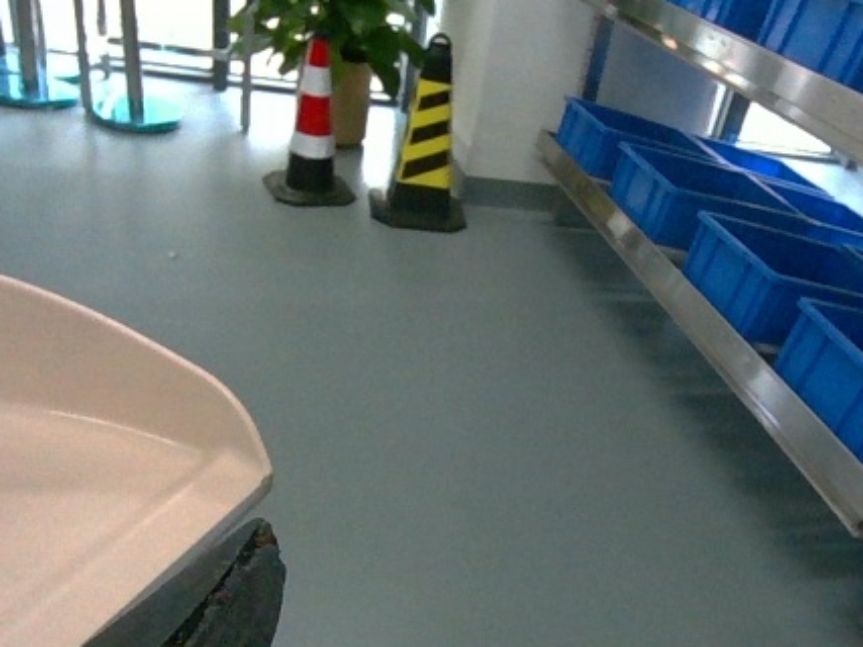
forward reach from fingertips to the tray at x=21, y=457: 136 millimeters
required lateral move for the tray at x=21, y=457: Left
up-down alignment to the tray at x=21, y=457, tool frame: 87 millimeters down
